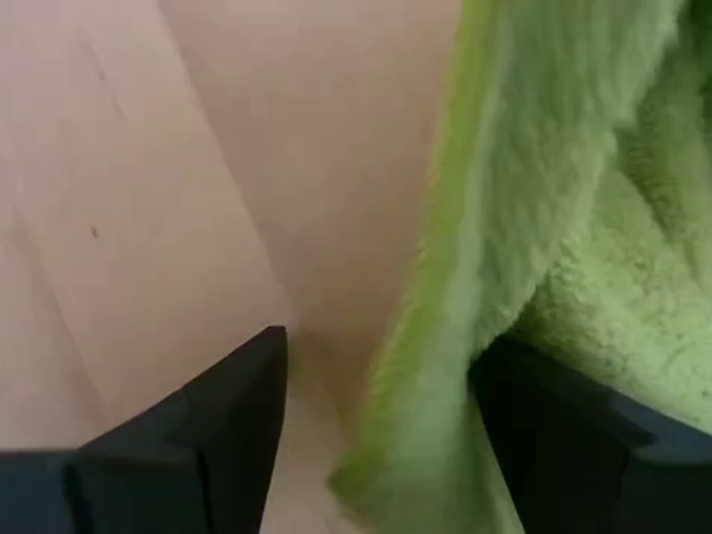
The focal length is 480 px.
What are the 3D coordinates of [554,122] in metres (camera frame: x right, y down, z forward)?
(0.034, -0.025, 0.084)

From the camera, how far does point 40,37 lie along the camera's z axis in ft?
0.353

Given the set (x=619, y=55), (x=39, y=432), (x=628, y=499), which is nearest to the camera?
(x=628, y=499)

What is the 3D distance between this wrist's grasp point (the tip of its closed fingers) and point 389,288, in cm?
1.5

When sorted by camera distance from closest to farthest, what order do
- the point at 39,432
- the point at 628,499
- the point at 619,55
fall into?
1. the point at 628,499
2. the point at 619,55
3. the point at 39,432

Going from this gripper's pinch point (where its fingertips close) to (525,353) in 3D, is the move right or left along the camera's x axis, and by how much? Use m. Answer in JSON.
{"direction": "right", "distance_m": 0.024}

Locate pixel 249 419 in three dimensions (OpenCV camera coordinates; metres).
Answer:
(-0.016, 0.023, 0.073)

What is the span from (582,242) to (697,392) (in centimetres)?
4.3

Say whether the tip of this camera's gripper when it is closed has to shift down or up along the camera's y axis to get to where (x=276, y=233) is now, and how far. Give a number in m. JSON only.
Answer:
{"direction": "up", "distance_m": 0.026}

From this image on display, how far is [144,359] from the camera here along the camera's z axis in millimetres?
107

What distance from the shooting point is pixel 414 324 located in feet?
0.288

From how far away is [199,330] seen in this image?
4.27 inches

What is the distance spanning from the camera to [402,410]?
3.57 inches

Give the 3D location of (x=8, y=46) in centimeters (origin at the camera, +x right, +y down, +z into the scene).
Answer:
(-7.9, -5.0, 10.7)

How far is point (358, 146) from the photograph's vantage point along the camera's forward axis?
0.115 m

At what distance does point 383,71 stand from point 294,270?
0.053 meters

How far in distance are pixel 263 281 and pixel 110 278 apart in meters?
0.034

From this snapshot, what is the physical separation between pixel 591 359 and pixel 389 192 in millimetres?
57

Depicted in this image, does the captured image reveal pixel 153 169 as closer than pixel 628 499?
No

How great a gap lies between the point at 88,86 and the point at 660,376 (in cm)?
14.2

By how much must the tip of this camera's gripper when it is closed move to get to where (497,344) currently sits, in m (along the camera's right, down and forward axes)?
(0.021, -0.003, -0.012)

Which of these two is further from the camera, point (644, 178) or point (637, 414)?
point (644, 178)

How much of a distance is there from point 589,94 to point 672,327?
0.057m

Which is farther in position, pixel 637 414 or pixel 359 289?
pixel 359 289

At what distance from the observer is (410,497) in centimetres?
9.9

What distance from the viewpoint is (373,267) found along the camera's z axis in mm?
114

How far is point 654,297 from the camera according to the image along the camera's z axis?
4.25 inches
